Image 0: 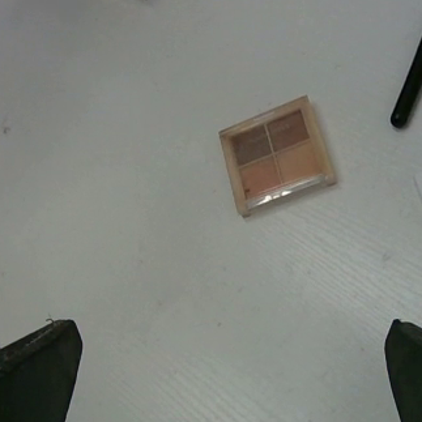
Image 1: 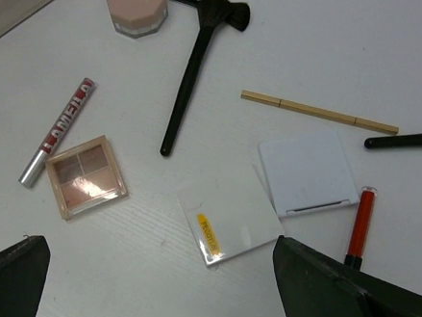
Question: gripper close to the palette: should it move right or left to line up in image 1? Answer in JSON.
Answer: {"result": "left"}

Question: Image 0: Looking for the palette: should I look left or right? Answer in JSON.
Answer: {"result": "right"}

